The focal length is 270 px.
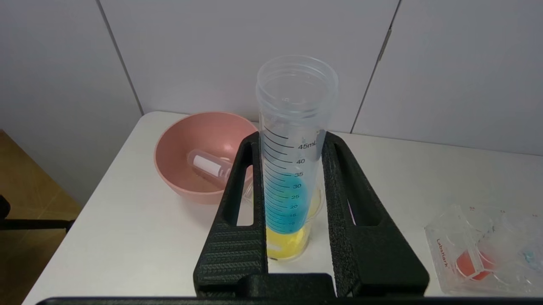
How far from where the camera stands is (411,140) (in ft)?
1.66

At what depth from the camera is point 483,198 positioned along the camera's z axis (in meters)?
0.42

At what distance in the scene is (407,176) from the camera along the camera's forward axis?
0.45 metres

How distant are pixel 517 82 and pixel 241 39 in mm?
407

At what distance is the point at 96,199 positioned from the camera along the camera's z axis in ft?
1.33

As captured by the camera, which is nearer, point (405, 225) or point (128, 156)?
point (405, 225)

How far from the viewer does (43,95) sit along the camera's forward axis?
52.9 centimetres

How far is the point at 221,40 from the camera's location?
398mm

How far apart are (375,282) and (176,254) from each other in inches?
13.70

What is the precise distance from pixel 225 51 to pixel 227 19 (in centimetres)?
4.8

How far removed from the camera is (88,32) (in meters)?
0.41

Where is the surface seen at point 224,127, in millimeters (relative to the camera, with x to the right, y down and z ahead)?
(-70, -37, 432)

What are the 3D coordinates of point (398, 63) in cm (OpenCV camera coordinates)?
(18.9, -12.6, 39.5)

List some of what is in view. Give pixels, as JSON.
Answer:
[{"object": "empty clear tube", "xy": [210, 167]}, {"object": "beaker", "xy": [292, 247]}]

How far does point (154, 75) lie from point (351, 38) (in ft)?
1.05

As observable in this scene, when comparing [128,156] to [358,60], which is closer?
[358,60]

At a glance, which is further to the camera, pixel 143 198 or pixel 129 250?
pixel 143 198

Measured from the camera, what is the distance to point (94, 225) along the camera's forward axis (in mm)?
381
